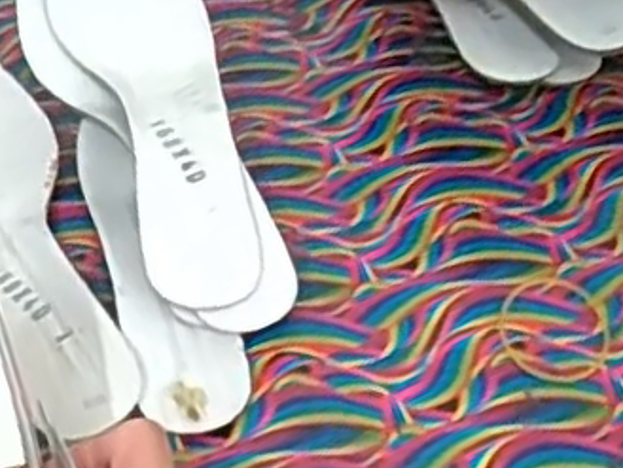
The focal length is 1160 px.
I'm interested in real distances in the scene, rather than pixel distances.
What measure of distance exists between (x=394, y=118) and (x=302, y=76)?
6.5 centimetres

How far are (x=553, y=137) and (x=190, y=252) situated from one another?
0.229 m

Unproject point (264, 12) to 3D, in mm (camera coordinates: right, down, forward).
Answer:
(-30, -140, 722)

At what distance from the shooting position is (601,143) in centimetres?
64.3

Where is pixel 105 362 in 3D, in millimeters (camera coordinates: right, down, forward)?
(-92, 57, 512)

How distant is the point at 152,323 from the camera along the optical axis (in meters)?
0.523

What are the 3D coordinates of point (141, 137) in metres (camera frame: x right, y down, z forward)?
(-0.083, -0.047, 0.561)

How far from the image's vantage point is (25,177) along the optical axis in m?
0.588

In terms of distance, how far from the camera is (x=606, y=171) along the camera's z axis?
63.1 centimetres

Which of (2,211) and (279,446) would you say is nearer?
(279,446)

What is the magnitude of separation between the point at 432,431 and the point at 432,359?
0.039m

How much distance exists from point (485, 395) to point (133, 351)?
0.523 feet

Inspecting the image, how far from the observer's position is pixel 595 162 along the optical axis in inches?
24.91

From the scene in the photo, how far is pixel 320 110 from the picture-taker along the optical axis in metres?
0.656

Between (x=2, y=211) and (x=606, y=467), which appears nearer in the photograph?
(x=606, y=467)

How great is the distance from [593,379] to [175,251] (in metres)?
0.199

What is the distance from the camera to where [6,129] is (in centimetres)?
59.8

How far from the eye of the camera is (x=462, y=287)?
573 millimetres

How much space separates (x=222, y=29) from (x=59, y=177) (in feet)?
0.532

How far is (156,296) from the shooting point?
0.528 m
